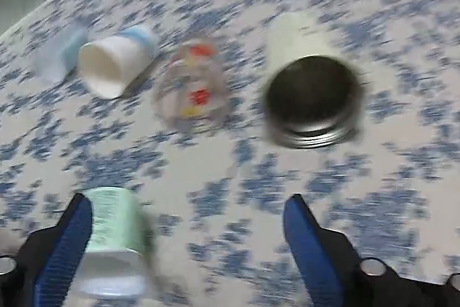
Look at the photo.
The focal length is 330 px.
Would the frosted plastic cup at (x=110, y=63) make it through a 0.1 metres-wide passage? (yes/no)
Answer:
yes
